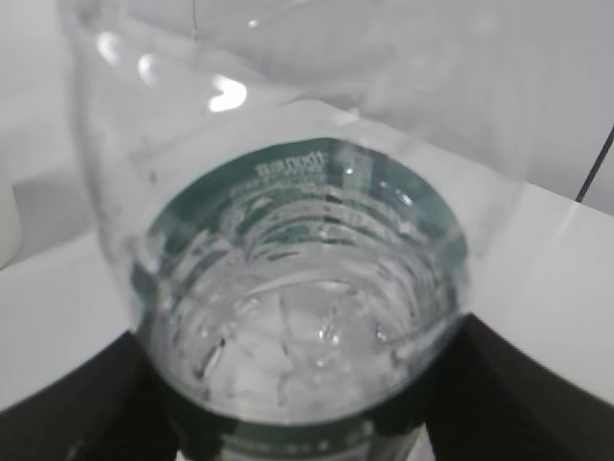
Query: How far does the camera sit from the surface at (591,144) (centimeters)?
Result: 31 centimeters.
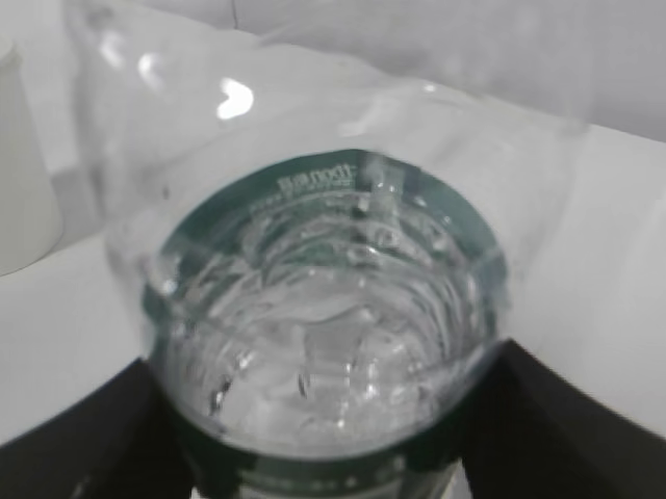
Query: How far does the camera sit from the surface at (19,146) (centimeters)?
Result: 21 centimeters.
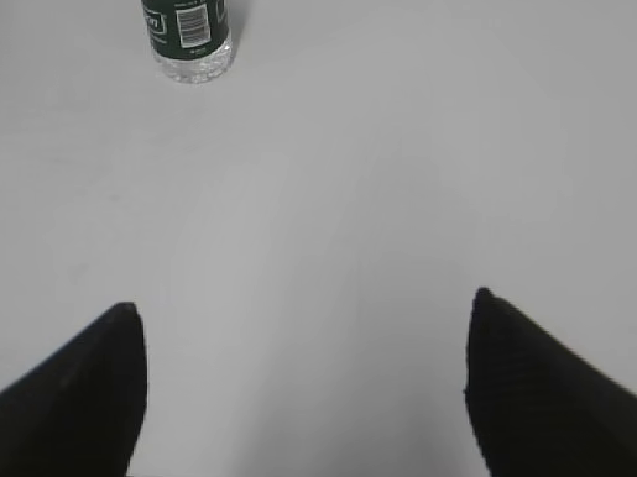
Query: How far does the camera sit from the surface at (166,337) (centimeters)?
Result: 35 centimeters.
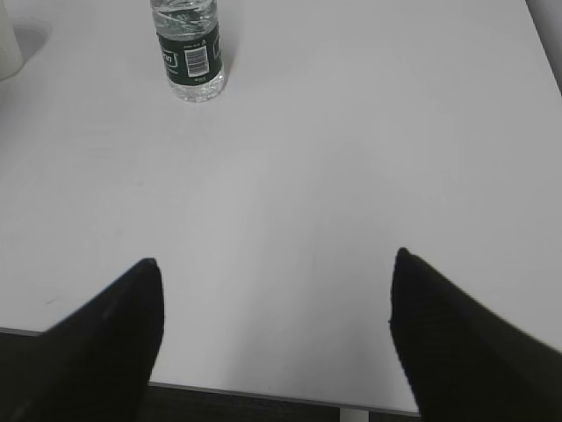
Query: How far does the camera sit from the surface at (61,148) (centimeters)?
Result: 42 centimeters.
